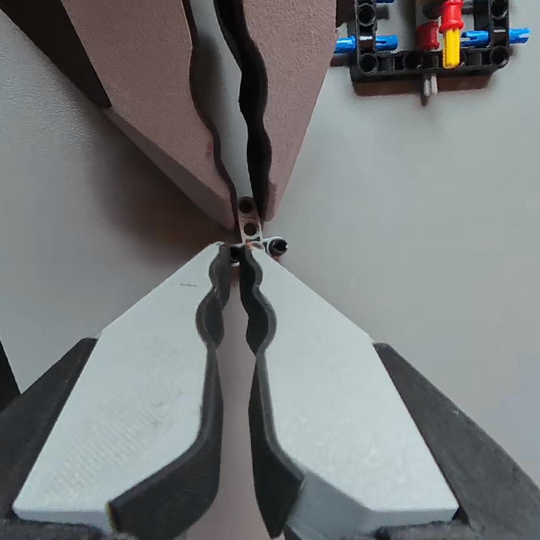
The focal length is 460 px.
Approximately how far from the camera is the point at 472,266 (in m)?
0.184

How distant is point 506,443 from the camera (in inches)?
7.36

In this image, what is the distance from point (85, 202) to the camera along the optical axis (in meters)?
0.160

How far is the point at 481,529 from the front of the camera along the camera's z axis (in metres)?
0.062

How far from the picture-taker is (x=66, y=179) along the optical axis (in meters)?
0.159

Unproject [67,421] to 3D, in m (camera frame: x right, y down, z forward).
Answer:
(-0.035, 0.026, 0.073)

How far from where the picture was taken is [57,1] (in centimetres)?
9.5

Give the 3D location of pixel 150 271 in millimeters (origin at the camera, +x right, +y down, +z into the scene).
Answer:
(-45, 2, 164)

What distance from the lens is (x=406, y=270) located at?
0.589ft

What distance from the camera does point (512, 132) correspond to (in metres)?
0.186

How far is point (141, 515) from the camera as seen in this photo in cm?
6.2
